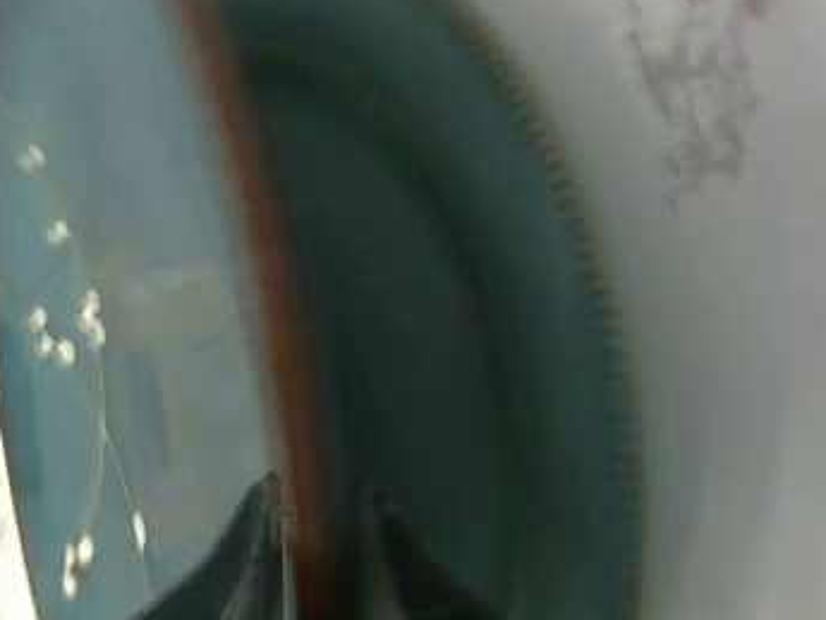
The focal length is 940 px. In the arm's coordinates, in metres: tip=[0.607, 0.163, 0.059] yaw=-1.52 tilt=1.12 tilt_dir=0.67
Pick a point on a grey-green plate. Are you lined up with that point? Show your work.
Grey-green plate: at (444, 250)
Where the gripper would land if lowered vertically: (437, 485)
Offset right in the picture ≈ 0.002 m
Offset up in the picture ≈ 0.042 m
Picture right, in the arm's axes = (cos(yaw), sin(yaw)) = (cos(-1.52), sin(-1.52)) = (0.051, -0.999)
Picture up, in the arm's axes = (-sin(yaw), cos(yaw)) = (0.999, 0.051)
Move = offset right × picture right + offset up × picture up = 0.002 × (0.051, -0.999) + 0.042 × (0.999, 0.051) = (0.042, 0.000) m
Goal = tip + move = (0.607, 0.163) + (0.042, 0.000) = (0.649, 0.163) m
Length of the move = √(0.042² + 0.000²) = 0.042 m
Lined up (within 0.02 m)? 0.042 ≥ 0.02, so no
